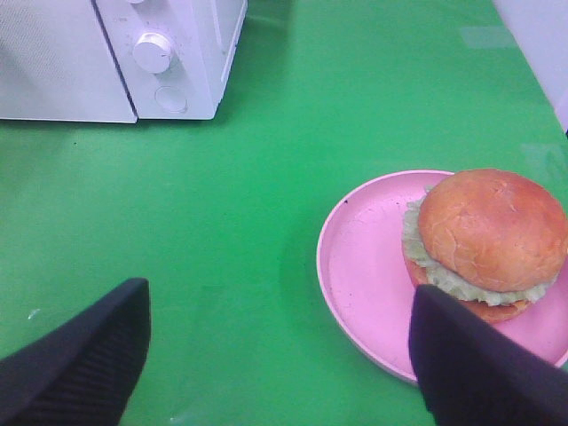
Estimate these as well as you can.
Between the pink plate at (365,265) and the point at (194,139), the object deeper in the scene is the point at (194,139).
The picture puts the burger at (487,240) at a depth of 30.6 centimeters.
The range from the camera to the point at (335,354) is 35.3 centimeters.
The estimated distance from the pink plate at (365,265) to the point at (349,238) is 3.0 centimeters.
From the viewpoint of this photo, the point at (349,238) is 41.4 centimeters away.
